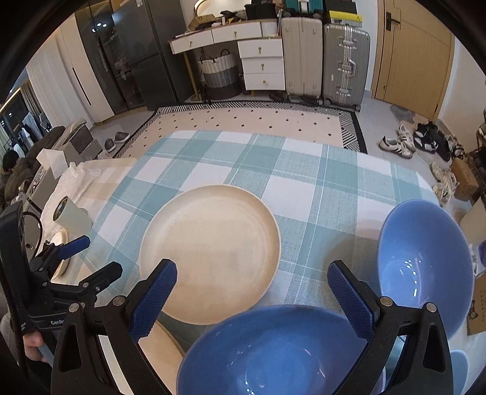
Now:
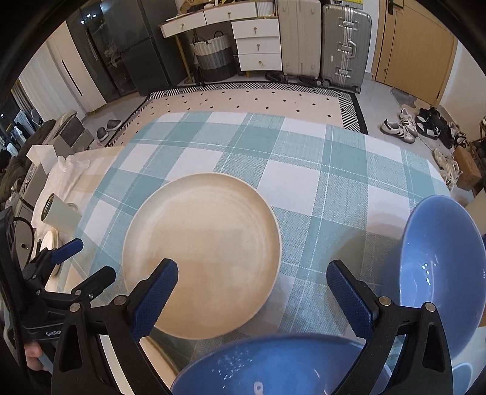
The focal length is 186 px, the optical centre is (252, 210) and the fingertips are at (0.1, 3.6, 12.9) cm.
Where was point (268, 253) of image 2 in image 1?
[269, 253]
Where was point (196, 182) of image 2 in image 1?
[207, 192]
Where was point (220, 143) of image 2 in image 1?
[229, 160]
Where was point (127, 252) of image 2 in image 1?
[144, 251]
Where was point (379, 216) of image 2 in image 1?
[370, 223]
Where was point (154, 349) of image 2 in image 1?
[165, 334]
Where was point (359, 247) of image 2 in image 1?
[349, 248]
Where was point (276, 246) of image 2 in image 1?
[276, 247]
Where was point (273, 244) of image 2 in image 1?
[274, 245]
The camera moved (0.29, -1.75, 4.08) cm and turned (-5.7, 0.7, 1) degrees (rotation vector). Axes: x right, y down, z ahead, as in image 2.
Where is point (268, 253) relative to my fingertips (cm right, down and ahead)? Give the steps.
In image 1: (269, 253)
Lens distortion: small
With the camera's turn undone = (269, 253) rotated by (5.7, -0.7, -1) degrees = (267, 234)
Shift in y = 234 − 253 = -19 px
Pixels from centre = 234 − 210 = 24 px
Depth = (focal length × move down − pixels from centre × move ahead) / shift = (186 × (-1.75) − 24 × 4.08) / (-19) = (-325.5 − 97.92) / (-19) = -423.42 / (-19) = 22.3 cm
Right of the camera ≈ 2.0 cm
Down from the camera ≈ 5.3 cm
From the fingertips = (right, down, depth) − fingertips = (2.0, 5.3, 22.3) − (0.1, 3.6, 12.9) = (1.9, 1.7, 9.4) cm
Would the fingertips close on that exact spot? no
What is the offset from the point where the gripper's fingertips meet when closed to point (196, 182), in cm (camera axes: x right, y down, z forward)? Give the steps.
In image 1: (207, 192)
Lens distortion: small
With the camera's turn undone = (207, 192) rotated by (5.7, -0.7, -1) degrees = (203, 174)
Shift in y = 174 − 182 = -8 px, too small to triangulate
Estimated depth ≈ 26.3 cm
Right of the camera ≈ -8.2 cm
Down from the camera ≈ -4.1 cm
From the fingertips = (right, down, depth) − fingertips = (-8.2, -4.1, 26.3) − (0.1, 3.6, 12.9) = (-8.3, -7.7, 13.4) cm
Would the fingertips close on that exact spot? no
